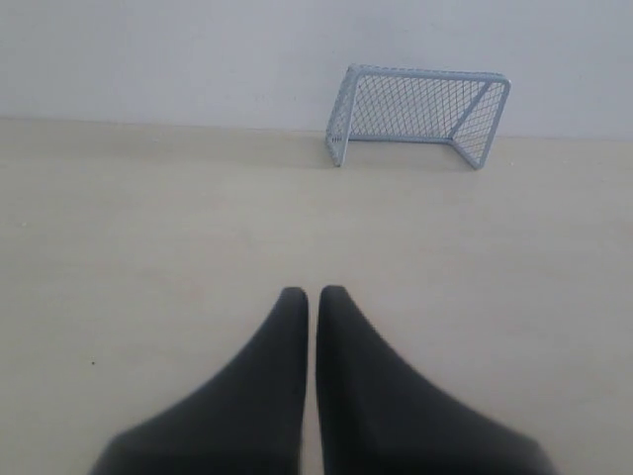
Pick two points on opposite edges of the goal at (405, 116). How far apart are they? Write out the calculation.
Real size ≈ 21.3 cm
Edges: (331, 115), (500, 119)
Size in the image = √((500 - 331)² + (119 - 115)²) = 169 px
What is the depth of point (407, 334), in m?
0.38
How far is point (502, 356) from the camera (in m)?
0.37
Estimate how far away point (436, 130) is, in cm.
71.0
